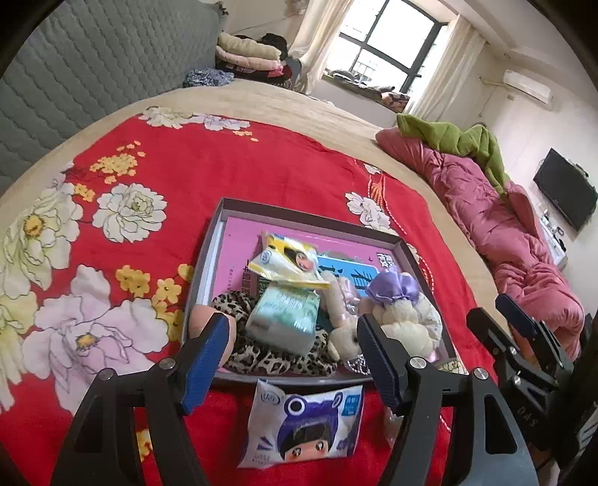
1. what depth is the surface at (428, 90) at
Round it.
195cm
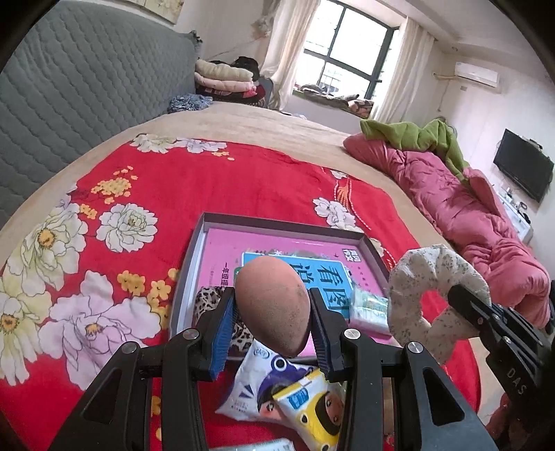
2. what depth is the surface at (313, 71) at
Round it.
257cm
